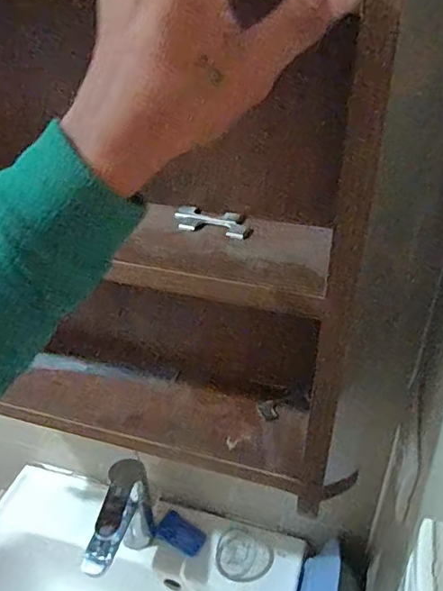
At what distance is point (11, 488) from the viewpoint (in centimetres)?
82.7

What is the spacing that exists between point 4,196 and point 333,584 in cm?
57.6

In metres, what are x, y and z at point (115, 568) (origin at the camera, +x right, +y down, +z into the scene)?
(-0.159, 0.413, 0.788)

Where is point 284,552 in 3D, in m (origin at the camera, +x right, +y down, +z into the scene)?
(0.088, 0.362, 0.722)

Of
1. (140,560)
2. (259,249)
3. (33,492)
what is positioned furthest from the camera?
(33,492)

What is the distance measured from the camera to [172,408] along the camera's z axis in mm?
571

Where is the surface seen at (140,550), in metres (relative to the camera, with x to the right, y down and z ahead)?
(-0.114, 0.362, 0.741)

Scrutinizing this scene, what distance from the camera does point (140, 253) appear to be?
1.438ft

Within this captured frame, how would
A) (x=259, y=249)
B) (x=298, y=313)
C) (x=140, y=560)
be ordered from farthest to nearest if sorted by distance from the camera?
1. (x=140, y=560)
2. (x=259, y=249)
3. (x=298, y=313)

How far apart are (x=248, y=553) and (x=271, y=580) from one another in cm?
4.8

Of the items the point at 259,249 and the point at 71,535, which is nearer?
the point at 259,249

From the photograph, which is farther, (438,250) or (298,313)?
(438,250)

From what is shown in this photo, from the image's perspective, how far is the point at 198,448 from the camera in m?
0.52

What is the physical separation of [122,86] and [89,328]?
430 mm

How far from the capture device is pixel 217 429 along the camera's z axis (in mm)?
546

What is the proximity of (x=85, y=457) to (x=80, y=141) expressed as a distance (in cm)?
85.3

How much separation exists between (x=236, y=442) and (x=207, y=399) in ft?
0.25

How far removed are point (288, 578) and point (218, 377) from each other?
31.3 cm

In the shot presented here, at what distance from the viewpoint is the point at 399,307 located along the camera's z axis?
0.52 m

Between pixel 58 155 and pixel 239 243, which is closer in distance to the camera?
pixel 58 155

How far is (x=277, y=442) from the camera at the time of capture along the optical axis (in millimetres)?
523

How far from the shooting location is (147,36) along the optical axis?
240 millimetres

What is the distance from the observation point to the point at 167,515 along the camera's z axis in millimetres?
771
